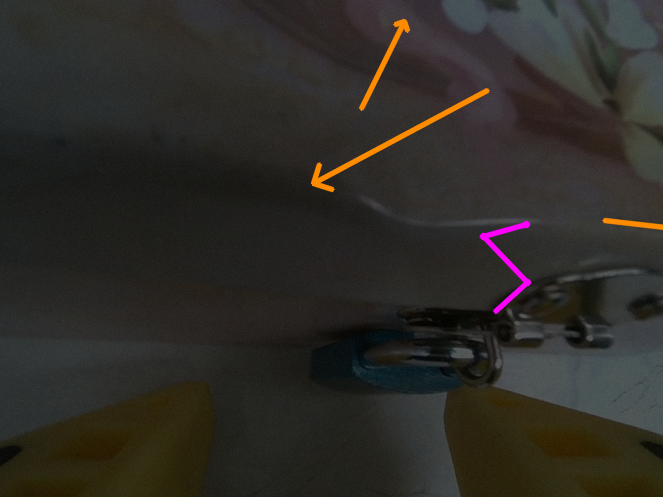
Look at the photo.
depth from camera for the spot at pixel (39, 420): 86 millimeters.
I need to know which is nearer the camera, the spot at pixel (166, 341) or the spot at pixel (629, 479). The spot at pixel (629, 479).
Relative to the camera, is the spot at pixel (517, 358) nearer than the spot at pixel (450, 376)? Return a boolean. False
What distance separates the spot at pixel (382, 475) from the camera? 104 millimeters.
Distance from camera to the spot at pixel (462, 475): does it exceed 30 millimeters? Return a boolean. True
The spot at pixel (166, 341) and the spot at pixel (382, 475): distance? 64 millimeters.
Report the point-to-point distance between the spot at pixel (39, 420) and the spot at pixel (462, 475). 90 millimeters.
